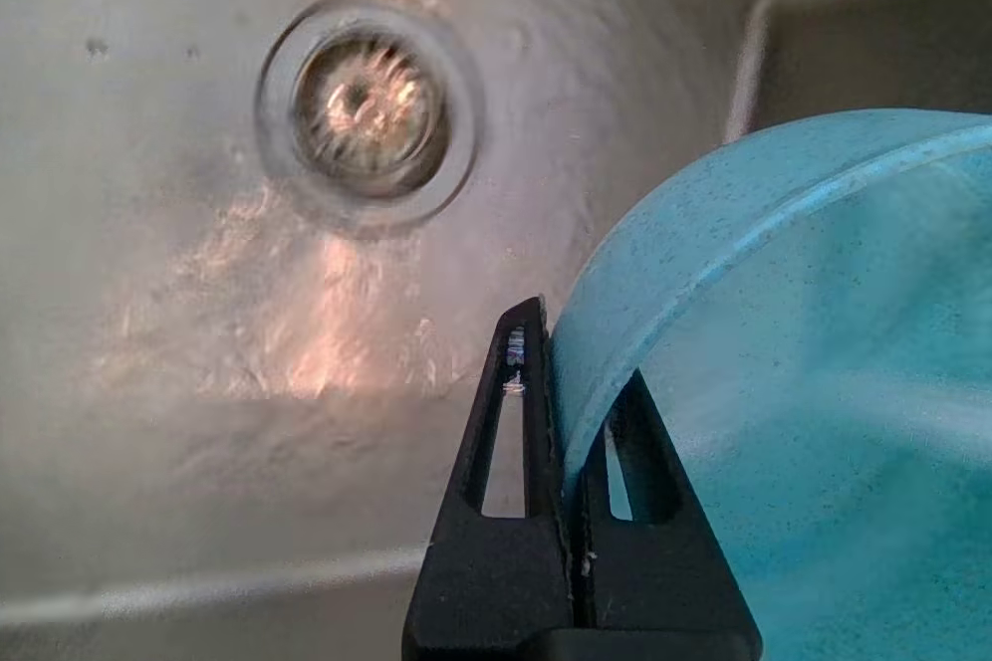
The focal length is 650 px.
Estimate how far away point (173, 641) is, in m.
0.338
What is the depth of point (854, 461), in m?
0.177
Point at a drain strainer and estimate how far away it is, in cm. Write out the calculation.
Pixel: (367, 110)
Endpoints: (257, 98), (476, 134)
Apparent span = sqrt((476 - 257)**2 + (134 - 98)**2) = 222 px
Physical span ~ 11.3 cm
Depth = focal length * physical span / apparent span = 650 * 11.3 / 222 = 33.1 cm
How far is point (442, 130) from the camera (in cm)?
34.6
